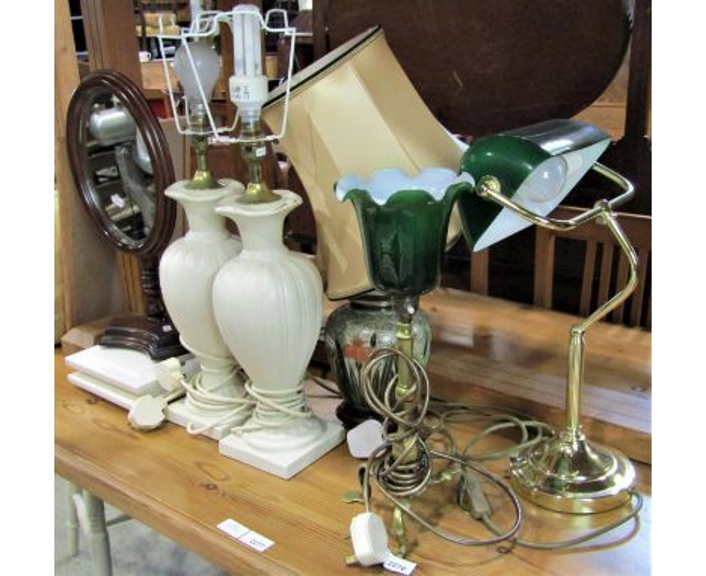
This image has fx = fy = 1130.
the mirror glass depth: 1.427 meters
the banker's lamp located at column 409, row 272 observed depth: 1.080 meters
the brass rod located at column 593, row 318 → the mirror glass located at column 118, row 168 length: 0.647 meters
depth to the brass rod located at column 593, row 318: 1.105 meters
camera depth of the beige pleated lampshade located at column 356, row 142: 1.217 meters
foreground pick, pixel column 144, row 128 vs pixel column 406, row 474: pixel column 406, row 474
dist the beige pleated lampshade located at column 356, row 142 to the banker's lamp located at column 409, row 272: 0.203 meters
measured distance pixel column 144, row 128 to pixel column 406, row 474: 0.520 meters
